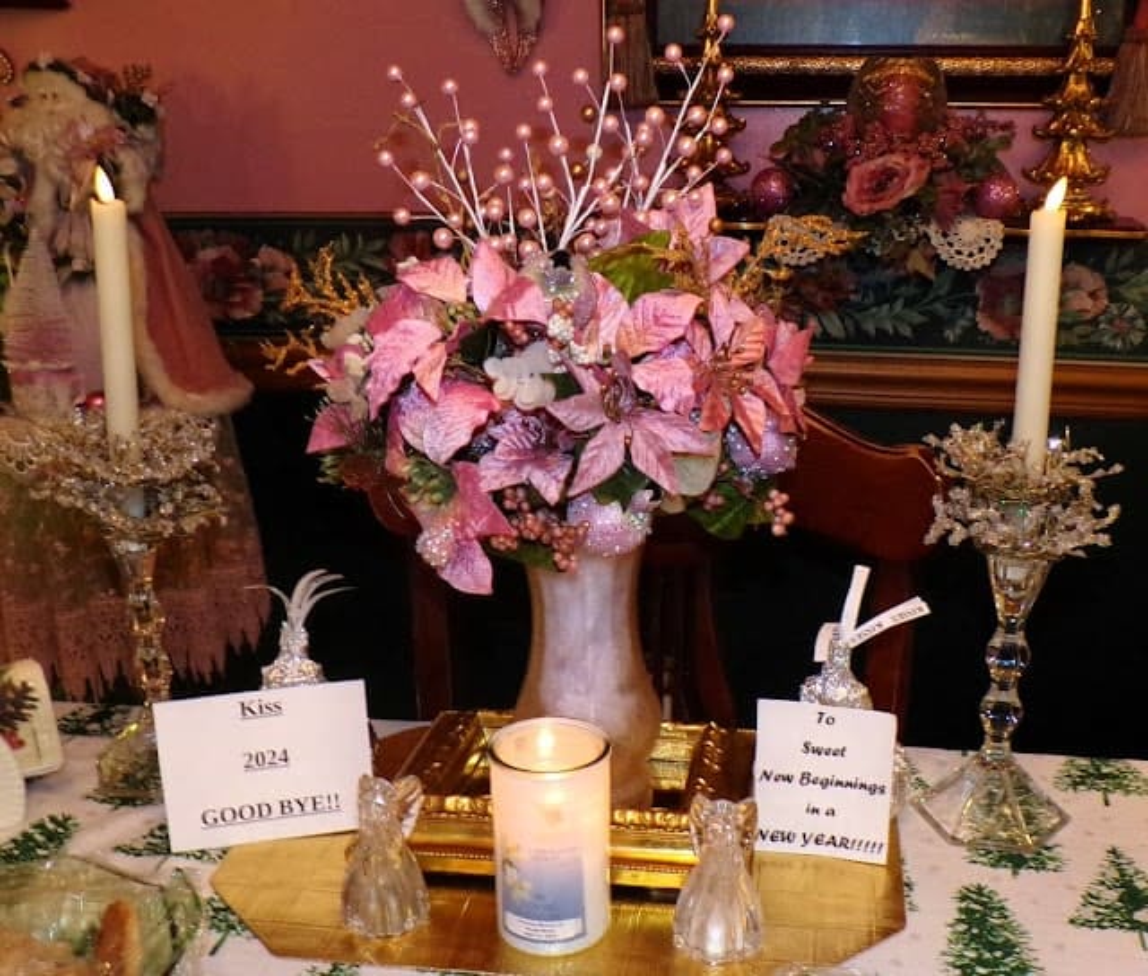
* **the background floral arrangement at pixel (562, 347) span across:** 1 ft
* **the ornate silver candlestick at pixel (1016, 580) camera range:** 4 ft
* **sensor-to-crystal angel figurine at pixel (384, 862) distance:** 4 ft
